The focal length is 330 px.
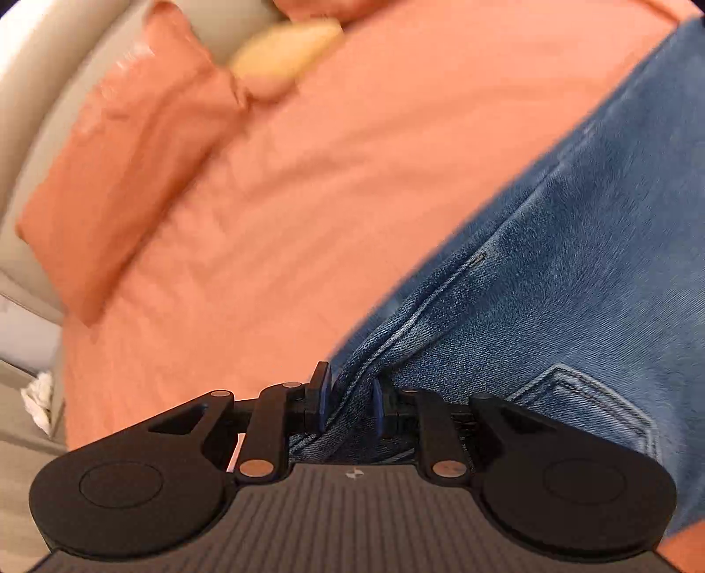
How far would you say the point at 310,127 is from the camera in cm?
34.5

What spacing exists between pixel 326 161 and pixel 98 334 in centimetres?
59.4

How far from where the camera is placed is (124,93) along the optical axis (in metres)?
0.382

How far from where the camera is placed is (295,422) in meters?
0.091

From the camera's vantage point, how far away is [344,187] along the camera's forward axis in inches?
10.75

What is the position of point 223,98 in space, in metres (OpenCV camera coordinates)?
(-0.209, -0.316, 0.421)

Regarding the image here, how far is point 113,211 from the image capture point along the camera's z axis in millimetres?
452

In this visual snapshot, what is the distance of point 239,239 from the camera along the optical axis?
0.331m

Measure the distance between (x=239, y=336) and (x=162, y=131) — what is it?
398 millimetres

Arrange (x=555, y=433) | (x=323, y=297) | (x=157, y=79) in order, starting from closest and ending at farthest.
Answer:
(x=555, y=433) → (x=323, y=297) → (x=157, y=79)

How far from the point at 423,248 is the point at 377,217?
0.051 meters

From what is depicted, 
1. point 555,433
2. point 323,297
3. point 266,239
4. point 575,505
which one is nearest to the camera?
point 575,505

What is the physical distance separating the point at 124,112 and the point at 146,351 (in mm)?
410

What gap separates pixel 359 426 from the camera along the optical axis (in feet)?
0.424

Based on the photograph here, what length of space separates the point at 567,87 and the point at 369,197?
208 mm

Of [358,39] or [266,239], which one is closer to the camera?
[266,239]

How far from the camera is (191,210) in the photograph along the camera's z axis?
0.440 m

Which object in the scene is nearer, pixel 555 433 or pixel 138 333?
pixel 555 433

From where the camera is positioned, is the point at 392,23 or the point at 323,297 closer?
the point at 323,297

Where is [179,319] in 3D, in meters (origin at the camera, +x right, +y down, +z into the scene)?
(-0.208, 0.029, 0.347)

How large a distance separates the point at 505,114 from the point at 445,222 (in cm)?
11.7

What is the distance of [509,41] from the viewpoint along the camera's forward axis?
24.3 cm

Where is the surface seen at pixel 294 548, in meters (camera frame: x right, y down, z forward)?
(-0.010, 0.042, 0.041)
